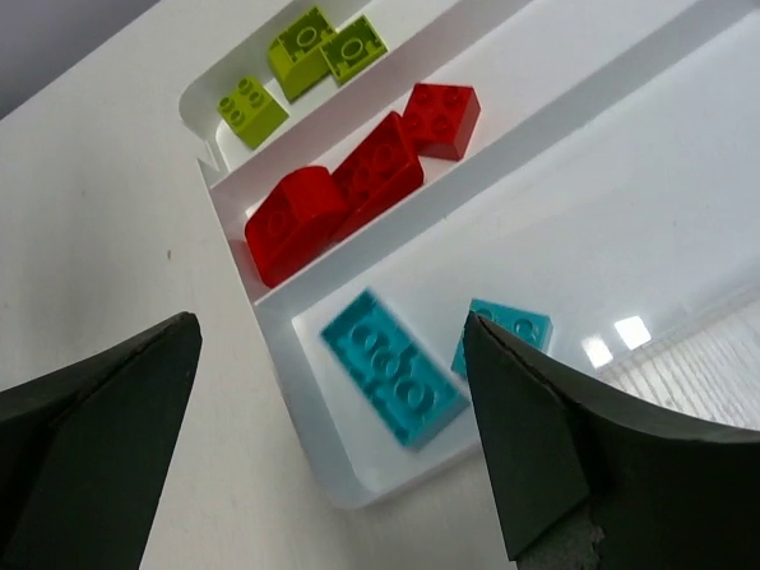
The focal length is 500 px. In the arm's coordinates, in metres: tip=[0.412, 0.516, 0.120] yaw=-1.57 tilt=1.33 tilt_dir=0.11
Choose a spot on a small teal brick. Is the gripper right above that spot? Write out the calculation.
Small teal brick: pixel (412, 397)
Where the gripper would land: (404, 374)
Error right in the picture ≈ 0.003 m
Error up in the picture ≈ -0.010 m
Picture right, in the arm's axes = (cos(yaw), sin(yaw)) = (cos(-1.57), sin(-1.57)) = (0.001, -1.000)
Picture up, in the arm's axes = (-sin(yaw), cos(yaw)) = (1.000, 0.001)
Move = error right × picture right + error up × picture up = 0.003 × (0.001, -1.000) + (-0.010) × (1.000, 0.001) = (-0.010, -0.003) m
Goal = tip + move = (0.412, 0.516) + (-0.010, -0.003) = (0.402, 0.513) m
Distance to move = √((-0.010)² + (-0.003)²) = 0.010 m
Lined up (within 0.02 m)? 0.010 < 0.02, so yes
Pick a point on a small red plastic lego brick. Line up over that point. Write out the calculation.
Small red plastic lego brick: pixel (441, 114)
Where the gripper would land: (404, 374)
Error right in the picture ≈ 0.026 m
Error up in the picture ≈ 0.124 m
Picture right, in the arm's axes = (cos(yaw), sin(yaw)) = (cos(-1.57), sin(-1.57)) = (0.001, -1.000)
Picture up, in the arm's axes = (-sin(yaw), cos(yaw)) = (1.000, 0.001)
Move = error right × picture right + error up × picture up = 0.026 × (0.001, -1.000) + 0.124 × (1.000, 0.001) = (0.124, -0.026) m
Goal = tip + move = (0.412, 0.516) + (0.124, -0.026) = (0.536, 0.490) m
Distance to move = √(0.124² + (-0.026)²) = 0.127 m
Lined up to begin with (within 0.02 m)? 0.127 ≥ 0.02, so no
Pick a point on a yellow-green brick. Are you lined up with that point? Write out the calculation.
Yellow-green brick: pixel (251, 111)
Where the gripper would land: (404, 374)
Error right in the picture ≈ -0.088 m
Error up in the picture ≈ 0.165 m
Picture right, in the arm's axes = (cos(yaw), sin(yaw)) = (cos(-1.57), sin(-1.57)) = (0.001, -1.000)
Picture up, in the arm's axes = (-sin(yaw), cos(yaw)) = (1.000, 0.001)
Move = error right × picture right + error up × picture up = -0.088 × (0.001, -1.000) + 0.165 × (1.000, 0.001) = (0.165, 0.088) m
Goal = tip + move = (0.412, 0.516) + (0.165, 0.088) = (0.577, 0.604) m
Distance to move = √(0.165² + 0.088²) = 0.187 m
Lined up (within 0.02 m)? 0.187 ≥ 0.02, so no
